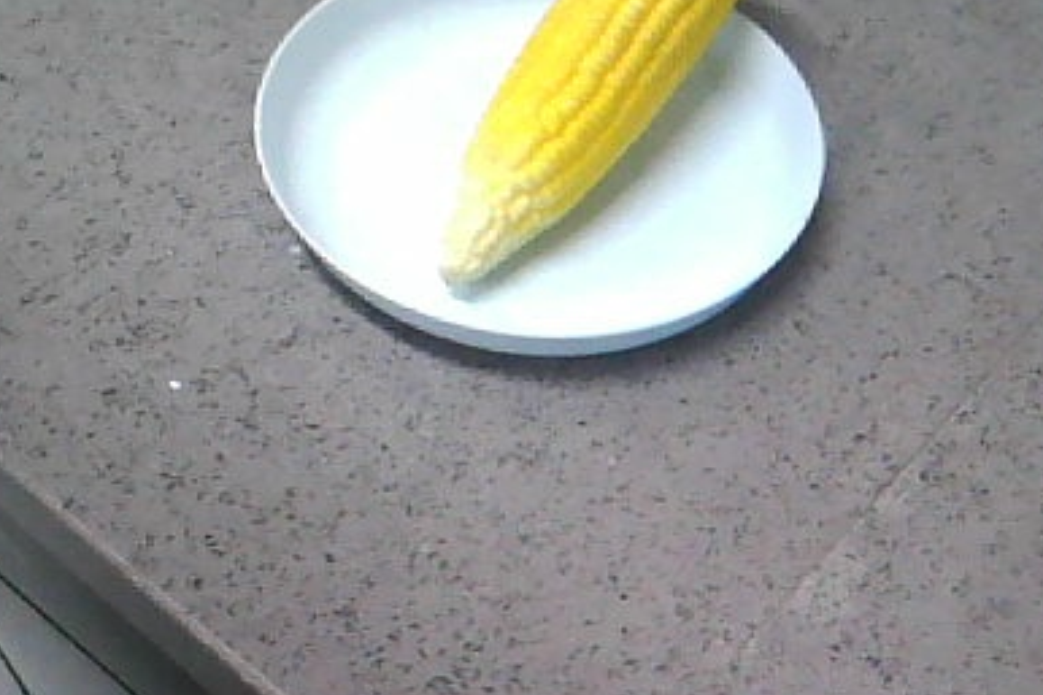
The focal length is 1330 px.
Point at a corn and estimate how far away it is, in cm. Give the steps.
Location: (647, 1)
Endpoints: (532, 38), (653, 120)
Span in pixels = sqrt((653 - 532)^2 + (120 - 38)^2) = 146 px
Actual span: about 4.5 cm
Distance = focal length * actual span / span in pixels = 1330 * 4.5 / 146 = 41.0 cm
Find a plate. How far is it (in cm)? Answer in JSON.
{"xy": [376, 87], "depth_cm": 46.2}
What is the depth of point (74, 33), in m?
0.47
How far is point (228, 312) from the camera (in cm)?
40.7
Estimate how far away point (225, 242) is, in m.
0.42
